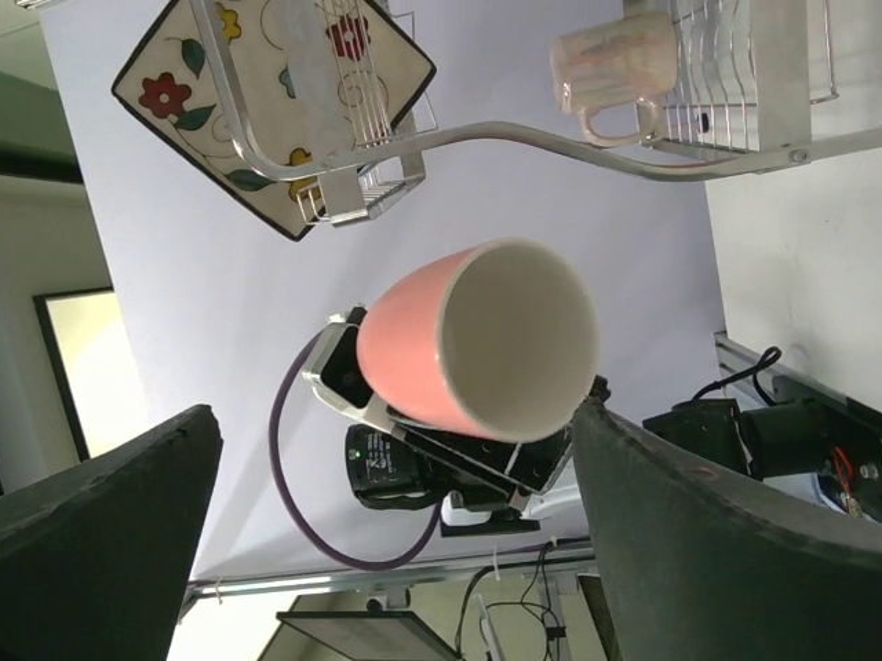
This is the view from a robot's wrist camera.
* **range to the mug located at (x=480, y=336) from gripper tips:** 0.13 m.
